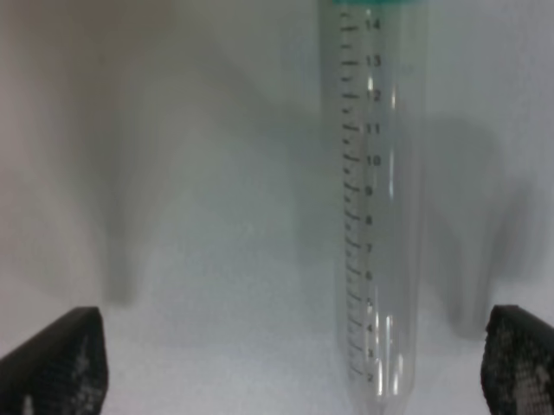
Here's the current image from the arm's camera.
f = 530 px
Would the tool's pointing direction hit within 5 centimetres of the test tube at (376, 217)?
yes
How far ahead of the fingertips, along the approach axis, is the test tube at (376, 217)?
Moving straight along its axis, the tool tip reaches the level of the test tube at (376, 217) after 1.6 centimetres.
